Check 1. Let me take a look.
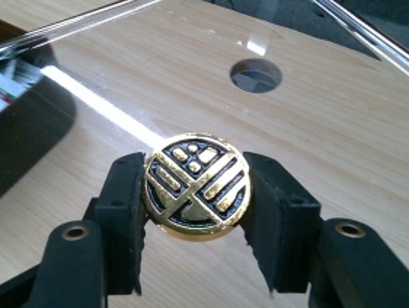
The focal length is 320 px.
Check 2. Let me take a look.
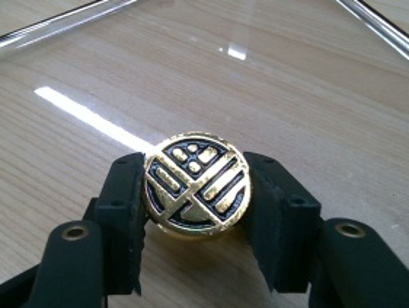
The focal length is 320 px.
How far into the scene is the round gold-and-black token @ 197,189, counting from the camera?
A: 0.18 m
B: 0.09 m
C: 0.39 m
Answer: B
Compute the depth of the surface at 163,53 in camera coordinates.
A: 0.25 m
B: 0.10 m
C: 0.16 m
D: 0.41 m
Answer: C
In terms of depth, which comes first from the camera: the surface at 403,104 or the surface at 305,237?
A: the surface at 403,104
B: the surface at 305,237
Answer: B
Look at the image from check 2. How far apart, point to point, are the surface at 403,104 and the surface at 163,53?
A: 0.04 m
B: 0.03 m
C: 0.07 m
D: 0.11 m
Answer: D
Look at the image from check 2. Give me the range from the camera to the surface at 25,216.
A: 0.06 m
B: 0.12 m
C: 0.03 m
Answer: B
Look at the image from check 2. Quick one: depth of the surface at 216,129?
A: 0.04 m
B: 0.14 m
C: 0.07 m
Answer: B
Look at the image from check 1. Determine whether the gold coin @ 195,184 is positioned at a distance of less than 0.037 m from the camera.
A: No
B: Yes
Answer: A
